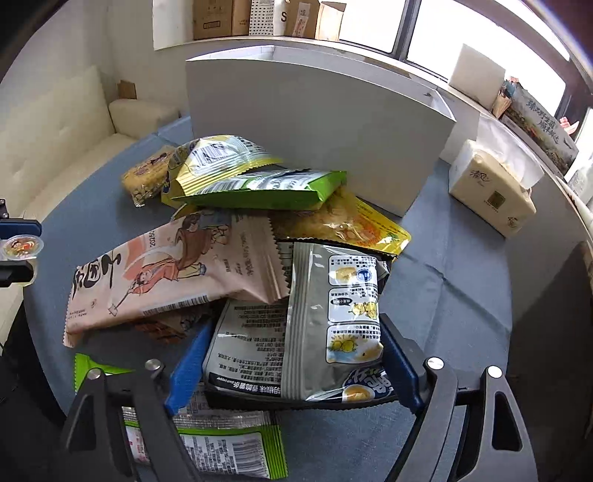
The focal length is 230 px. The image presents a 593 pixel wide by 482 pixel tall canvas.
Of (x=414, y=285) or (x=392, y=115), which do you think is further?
(x=414, y=285)

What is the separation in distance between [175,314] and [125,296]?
3.5 cm

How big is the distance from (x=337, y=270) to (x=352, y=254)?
13 millimetres

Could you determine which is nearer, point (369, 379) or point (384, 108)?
point (369, 379)

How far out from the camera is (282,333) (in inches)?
3.71

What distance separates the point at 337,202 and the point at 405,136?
8.5 centimetres

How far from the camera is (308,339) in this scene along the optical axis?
8.9 cm

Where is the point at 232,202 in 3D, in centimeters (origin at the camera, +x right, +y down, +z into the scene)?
(-3.2, -2.9, 11.7)

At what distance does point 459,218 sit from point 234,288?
28.9cm

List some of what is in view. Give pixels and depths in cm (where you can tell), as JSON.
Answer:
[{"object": "green bag", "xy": [259, 189], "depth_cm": 10.8}, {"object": "grey snack bag", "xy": [326, 326], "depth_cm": 9.1}, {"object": "long pink packet", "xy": [178, 271], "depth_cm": 10.8}, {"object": "cup", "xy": [20, 247]}, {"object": "tissue pack", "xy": [489, 193]}]

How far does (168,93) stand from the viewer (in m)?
0.587

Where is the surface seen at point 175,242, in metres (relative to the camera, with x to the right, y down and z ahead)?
(-0.067, -0.008, 0.118)

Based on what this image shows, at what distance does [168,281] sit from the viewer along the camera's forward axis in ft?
0.349

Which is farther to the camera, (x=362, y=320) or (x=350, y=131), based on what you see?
(x=350, y=131)

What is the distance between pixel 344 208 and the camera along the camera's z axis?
0.584 feet

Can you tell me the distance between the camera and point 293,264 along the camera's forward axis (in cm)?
10.8

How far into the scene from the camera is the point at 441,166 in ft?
1.035

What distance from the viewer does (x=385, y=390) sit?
7.8 centimetres
